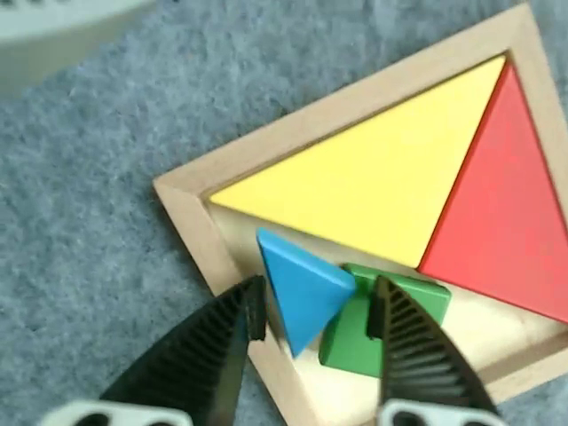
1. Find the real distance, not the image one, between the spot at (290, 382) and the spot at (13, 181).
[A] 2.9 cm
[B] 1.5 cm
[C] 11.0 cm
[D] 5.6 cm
[C]
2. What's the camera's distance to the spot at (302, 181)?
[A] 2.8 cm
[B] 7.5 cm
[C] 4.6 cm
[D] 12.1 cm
[D]
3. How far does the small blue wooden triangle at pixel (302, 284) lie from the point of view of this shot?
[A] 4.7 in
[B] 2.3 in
[A]
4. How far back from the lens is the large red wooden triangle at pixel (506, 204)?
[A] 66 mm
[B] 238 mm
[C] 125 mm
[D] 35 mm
[C]
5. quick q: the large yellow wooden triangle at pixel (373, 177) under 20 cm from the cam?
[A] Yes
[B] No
[A]
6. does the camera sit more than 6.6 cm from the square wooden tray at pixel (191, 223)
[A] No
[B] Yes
[B]
